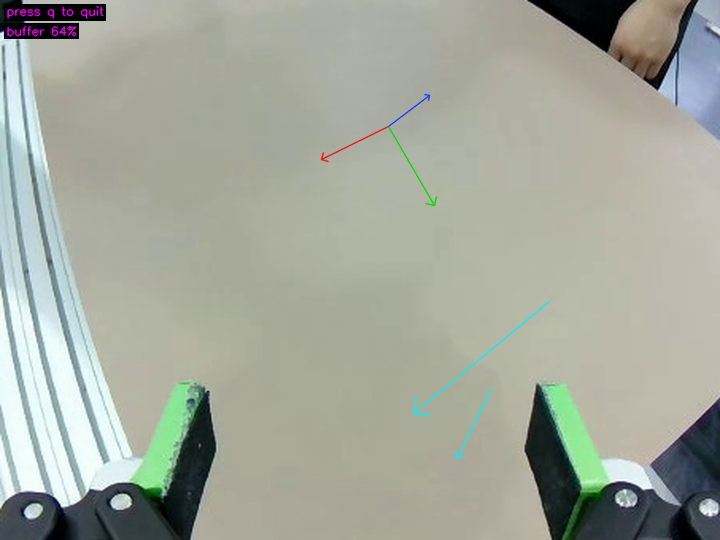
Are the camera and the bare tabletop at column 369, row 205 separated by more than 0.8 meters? No.
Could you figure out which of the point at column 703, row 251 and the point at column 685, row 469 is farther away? The point at column 685, row 469.
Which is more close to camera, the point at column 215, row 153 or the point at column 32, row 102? The point at column 215, row 153.
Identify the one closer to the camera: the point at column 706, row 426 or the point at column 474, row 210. The point at column 474, row 210.
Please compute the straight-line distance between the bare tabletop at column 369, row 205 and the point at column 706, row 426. 1.202 meters.
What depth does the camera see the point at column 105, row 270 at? 0.380 meters.
